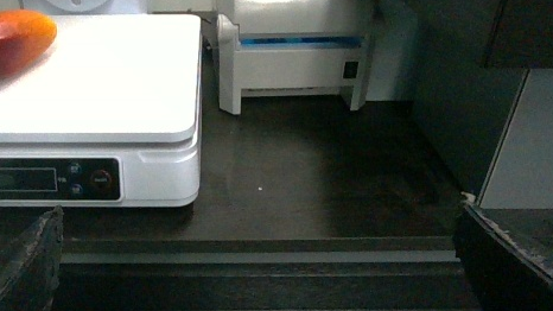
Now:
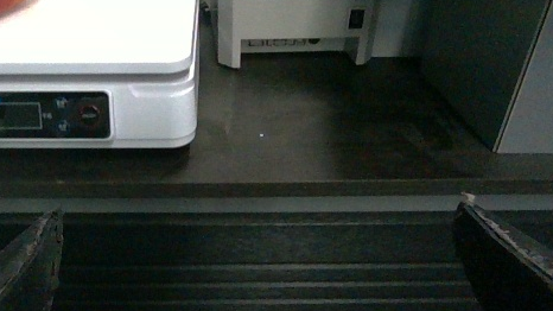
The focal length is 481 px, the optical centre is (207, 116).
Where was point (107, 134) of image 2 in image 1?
[117, 196]
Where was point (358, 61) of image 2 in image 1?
[353, 106]
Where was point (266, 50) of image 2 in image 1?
[265, 94]
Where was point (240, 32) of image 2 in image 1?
[240, 82]
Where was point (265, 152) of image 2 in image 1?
[263, 206]
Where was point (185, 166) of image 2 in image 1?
[189, 222]
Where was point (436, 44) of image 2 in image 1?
[425, 94]
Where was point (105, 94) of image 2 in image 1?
[115, 160]
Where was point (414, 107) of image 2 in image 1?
[405, 157]
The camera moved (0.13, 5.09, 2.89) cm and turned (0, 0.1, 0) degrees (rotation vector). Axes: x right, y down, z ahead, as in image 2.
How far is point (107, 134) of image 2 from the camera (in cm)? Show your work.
Same point in image 1: (117, 196)
Lens distortion: small
Without the rotation = (117, 196) rotated by (0, -0.1, 0) degrees = (116, 196)
Parallax in y = 196 - 134 = 62 px
Pixels from centre = 196 - 116 = 80 px
Depth = (focal length · move down - pixels from centre · move ahead) / parallax = (481 · 5.09 - 80 · 2.89) / 62 = (2448.29 - 231.2) / 62 = 2217.09 / 62 = 35.8 cm
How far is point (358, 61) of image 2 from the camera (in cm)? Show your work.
Same point in image 1: (353, 106)
Lens distortion: small
Without the rotation = (353, 106) rotated by (0, -0.1, 0) degrees = (352, 106)
Parallax in y = 106 - 61 = 45 px
Pixels from centre = 106 - 116 = -10 px
Depth = (focal length · move down - pixels from centre · move ahead) / parallax = (481 · 5.09 - (-10) · 2.89) / 45 = (2448.29 - (-28.9)) / 45 = 2477.19 / 45 = 55.0 cm
